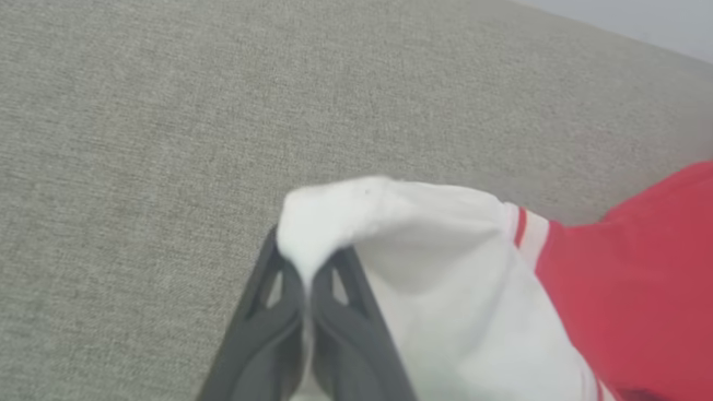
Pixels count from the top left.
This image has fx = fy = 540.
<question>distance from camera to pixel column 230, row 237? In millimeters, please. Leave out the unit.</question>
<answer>191</answer>
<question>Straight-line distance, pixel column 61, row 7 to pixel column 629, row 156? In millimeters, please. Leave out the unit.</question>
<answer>307</answer>
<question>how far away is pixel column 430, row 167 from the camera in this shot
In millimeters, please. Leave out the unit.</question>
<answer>244</answer>
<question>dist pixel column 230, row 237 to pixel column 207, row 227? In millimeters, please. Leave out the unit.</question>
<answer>9</answer>
